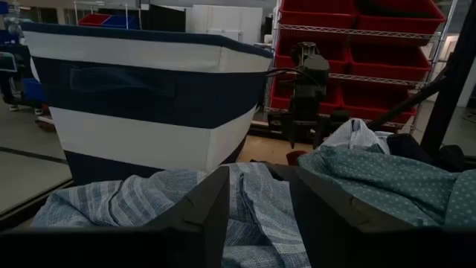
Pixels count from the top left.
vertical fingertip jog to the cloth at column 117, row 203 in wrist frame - Down 8.4 cm.
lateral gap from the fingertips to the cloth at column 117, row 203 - Left 12.8 cm.
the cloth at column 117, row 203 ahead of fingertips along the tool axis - 9.7 cm.
